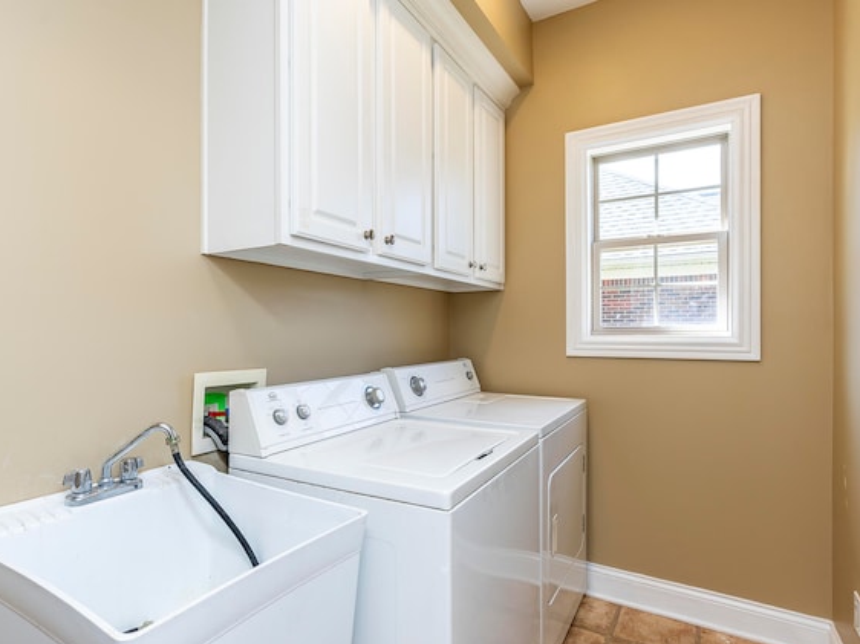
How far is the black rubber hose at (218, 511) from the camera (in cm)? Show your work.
Edges: (173, 451), (259, 565)
True size ~ 31.6 cm
Size in the image = sqrt((259 - 173)**2 + (565 - 451)**2) = 143 px
Focal length ~ 480 px
Distance from the camera = focal length * true size / size in the image = 480 * 31.6 / 143 = 106.1 cm
